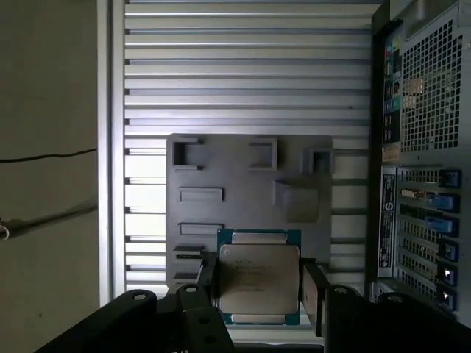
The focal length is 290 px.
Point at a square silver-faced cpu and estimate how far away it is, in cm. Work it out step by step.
Position in the image: (259, 273)
Edges: (259, 244), (259, 315)
Size in the image = 315 - 244 = 71 px
Physical size ≈ 3.9 cm
Distance = focal length * physical size / size in the image = 290 * 3.9 / 71 = 15.9 cm
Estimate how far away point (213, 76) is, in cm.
38.3
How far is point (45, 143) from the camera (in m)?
1.214
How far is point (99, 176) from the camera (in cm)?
39.0
